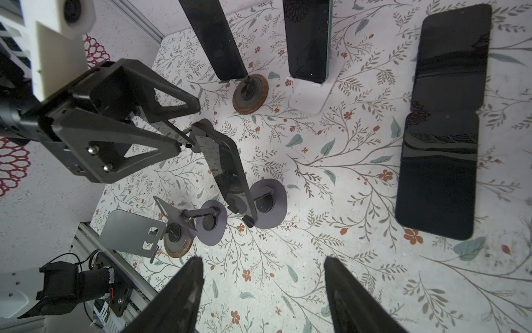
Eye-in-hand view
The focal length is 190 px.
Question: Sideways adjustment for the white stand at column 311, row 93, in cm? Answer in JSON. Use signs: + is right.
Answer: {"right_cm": 9.0}

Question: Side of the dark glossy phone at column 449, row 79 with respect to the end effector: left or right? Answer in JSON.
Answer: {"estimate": "right"}

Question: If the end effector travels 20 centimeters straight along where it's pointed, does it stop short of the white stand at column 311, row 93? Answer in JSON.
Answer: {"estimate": true}

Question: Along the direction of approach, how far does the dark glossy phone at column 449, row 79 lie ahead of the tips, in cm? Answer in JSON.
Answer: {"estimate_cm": 20.3}

